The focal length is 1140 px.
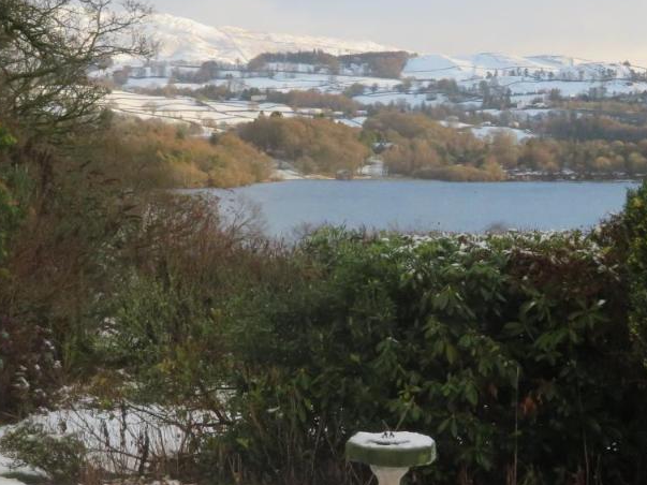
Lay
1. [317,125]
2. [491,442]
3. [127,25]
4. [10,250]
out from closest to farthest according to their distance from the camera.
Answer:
[491,442] < [10,250] < [127,25] < [317,125]

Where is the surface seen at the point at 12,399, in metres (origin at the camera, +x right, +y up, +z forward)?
(-3.71, -1.87, 13.42)

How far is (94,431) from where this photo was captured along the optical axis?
1156cm

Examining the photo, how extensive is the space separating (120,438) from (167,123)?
2487 centimetres

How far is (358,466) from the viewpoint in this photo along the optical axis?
10133mm

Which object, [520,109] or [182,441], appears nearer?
[182,441]

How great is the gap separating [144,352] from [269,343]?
2.85 m

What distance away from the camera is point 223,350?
430 inches

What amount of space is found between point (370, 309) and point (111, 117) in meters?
15.1

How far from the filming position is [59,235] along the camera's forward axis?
55.3ft

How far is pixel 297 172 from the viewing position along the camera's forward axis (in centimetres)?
3228

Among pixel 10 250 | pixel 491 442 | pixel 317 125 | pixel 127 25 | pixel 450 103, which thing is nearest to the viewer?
pixel 491 442

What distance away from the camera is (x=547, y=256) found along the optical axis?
9951mm

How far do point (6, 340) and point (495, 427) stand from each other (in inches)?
246

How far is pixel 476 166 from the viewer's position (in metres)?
29.6

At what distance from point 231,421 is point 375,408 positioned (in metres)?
1.47

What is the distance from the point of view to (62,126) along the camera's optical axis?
2199 cm

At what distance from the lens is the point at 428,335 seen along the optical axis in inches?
385

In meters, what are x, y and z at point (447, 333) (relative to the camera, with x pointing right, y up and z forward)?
(1.06, -0.78, 9.81)

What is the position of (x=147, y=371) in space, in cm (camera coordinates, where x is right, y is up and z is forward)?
(-173, -127, 1116)

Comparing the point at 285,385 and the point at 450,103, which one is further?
the point at 450,103

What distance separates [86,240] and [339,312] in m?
8.90

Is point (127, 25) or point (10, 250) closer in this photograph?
point (10, 250)
